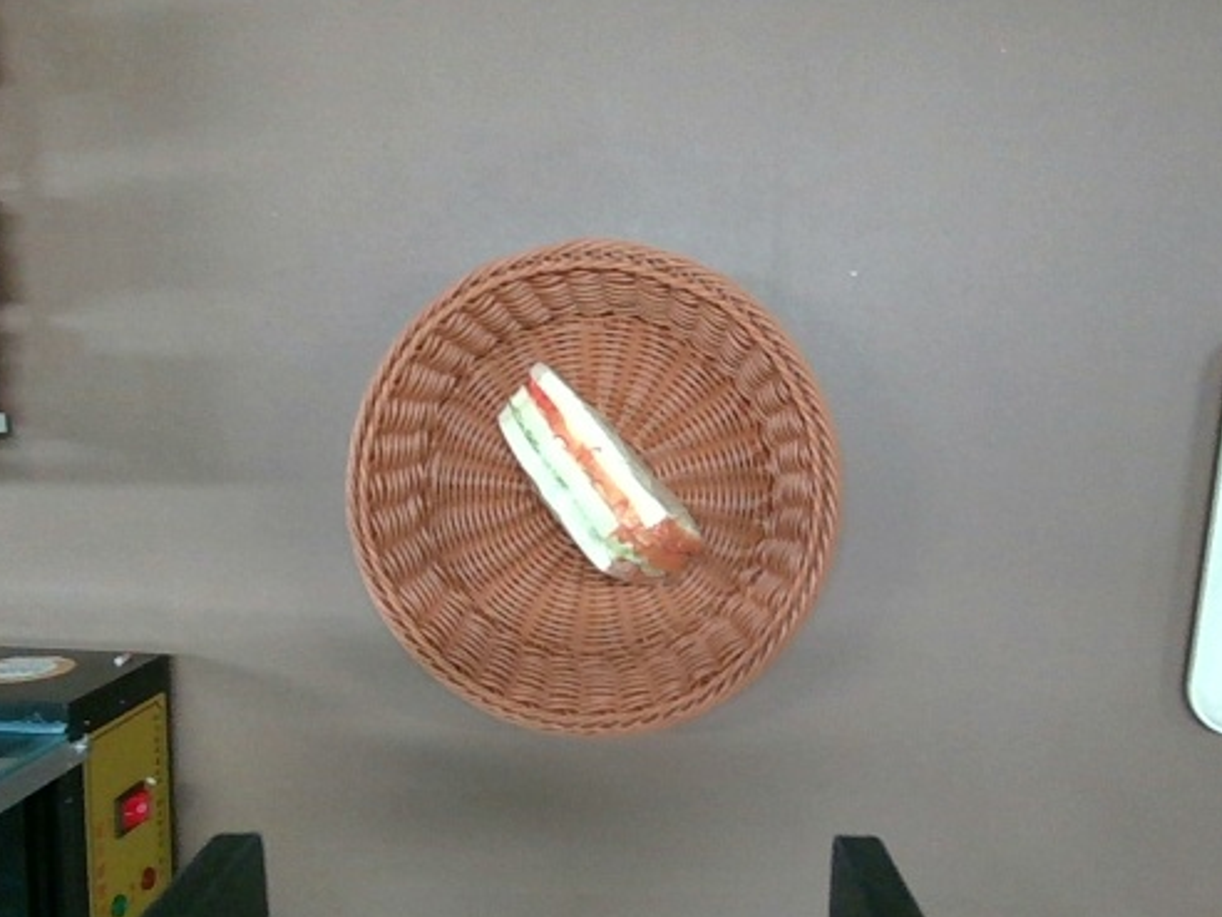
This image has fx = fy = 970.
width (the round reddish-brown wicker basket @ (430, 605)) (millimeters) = 291
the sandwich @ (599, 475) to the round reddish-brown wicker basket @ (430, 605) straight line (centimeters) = 15.6
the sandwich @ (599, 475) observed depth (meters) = 0.520
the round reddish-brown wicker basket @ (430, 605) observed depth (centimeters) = 60.3
